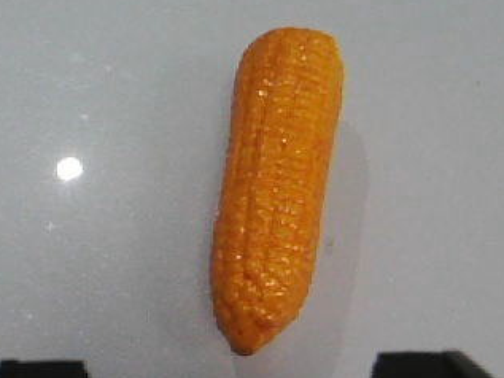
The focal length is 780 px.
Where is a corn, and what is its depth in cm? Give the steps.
Pixel: (286, 105)
Edge pixels: (250, 354), (297, 28)
Span in the image = √((297 − 250)² + (354 − 28)²) = 329 px
Actual span ≈ 12.9 cm
Depth = focal length × actual span ÷ span in the image = 780 × 12.9 ÷ 329 = 30.6 cm
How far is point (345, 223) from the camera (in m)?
0.318
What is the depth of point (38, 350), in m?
0.299
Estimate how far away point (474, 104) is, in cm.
34.3
